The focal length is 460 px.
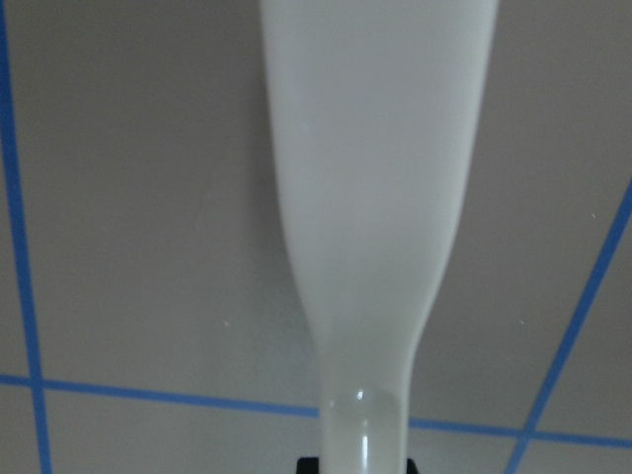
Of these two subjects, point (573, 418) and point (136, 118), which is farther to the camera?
point (573, 418)

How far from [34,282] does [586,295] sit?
39.6cm

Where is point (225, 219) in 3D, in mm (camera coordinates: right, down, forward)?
(-62, -11, 307)

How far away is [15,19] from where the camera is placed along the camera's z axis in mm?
258

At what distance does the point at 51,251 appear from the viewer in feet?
1.037

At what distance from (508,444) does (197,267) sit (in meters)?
0.298

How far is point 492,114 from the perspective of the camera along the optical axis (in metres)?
0.278

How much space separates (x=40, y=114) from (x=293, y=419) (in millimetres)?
288

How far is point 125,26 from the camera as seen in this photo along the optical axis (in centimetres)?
26.0

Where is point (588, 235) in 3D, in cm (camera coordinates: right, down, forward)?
(18.4, 0.0, 30.9)

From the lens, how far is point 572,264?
31.8cm

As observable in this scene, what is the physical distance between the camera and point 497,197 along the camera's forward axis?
299 millimetres

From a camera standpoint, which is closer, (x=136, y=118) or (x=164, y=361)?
(x=136, y=118)

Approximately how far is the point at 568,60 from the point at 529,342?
20.0 cm

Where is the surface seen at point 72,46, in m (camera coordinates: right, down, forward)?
(-0.142, -0.110, 0.264)

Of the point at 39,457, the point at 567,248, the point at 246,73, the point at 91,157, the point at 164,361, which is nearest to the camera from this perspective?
the point at 246,73

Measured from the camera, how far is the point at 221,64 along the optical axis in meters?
0.268

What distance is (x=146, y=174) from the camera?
294 mm

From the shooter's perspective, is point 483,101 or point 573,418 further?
point 573,418

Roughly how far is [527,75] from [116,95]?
246 mm

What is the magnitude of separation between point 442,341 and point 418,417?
0.076 meters

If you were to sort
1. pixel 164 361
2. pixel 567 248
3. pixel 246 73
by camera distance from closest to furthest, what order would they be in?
pixel 246 73, pixel 567 248, pixel 164 361

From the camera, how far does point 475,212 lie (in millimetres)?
303
